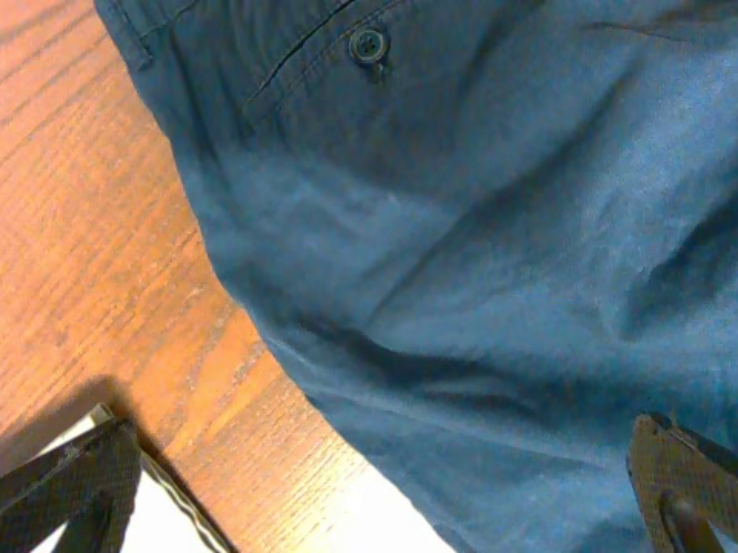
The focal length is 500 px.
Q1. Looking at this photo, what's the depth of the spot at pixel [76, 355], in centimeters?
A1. Roughly 28.9 cm from the viewpoint.

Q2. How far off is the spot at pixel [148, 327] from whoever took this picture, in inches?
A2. It's 11.2 in away.

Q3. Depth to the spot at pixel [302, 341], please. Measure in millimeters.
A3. It's about 226 mm away.

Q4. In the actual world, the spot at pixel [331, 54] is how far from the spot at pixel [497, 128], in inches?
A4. Somewhere around 3.1 in.

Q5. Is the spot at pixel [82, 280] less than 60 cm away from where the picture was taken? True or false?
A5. True

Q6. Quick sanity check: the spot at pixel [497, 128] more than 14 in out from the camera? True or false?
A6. False

